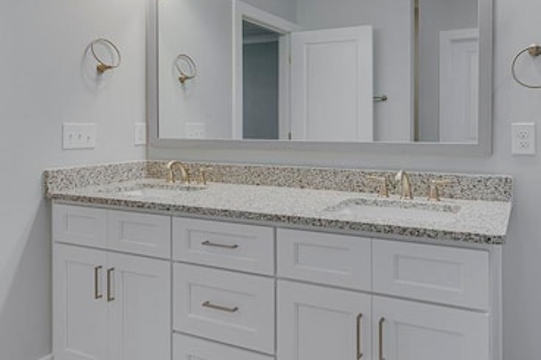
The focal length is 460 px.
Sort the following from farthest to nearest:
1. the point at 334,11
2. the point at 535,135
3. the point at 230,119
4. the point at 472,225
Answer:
the point at 230,119
the point at 334,11
the point at 535,135
the point at 472,225

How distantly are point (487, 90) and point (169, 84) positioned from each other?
1.60m

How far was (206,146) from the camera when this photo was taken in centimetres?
242

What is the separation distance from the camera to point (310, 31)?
2.05 m

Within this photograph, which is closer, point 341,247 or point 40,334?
point 341,247

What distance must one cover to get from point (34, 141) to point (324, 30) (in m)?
1.33

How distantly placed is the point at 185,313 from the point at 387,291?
78 centimetres

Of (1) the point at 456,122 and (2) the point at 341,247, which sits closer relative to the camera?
(2) the point at 341,247

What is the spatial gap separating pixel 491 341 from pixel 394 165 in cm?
82

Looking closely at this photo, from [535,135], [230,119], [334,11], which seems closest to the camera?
[535,135]

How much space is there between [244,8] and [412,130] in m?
1.03

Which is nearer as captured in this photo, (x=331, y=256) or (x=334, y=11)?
(x=331, y=256)

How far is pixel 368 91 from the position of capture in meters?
1.95

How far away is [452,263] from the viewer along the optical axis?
1289 mm

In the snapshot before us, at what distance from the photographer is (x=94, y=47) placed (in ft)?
7.50

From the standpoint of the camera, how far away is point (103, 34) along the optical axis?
2316 mm

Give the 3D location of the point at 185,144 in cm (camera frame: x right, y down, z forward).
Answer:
(-43, -19, 249)

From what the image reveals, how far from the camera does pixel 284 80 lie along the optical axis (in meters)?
2.17

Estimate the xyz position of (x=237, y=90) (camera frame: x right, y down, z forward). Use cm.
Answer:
(-16, -45, 231)

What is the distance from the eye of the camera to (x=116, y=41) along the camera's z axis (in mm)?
2380

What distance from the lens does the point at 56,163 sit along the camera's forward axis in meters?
2.18

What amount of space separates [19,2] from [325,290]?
66.2 inches

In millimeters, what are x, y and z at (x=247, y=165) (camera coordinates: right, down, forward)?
(-103, -78, 2299)
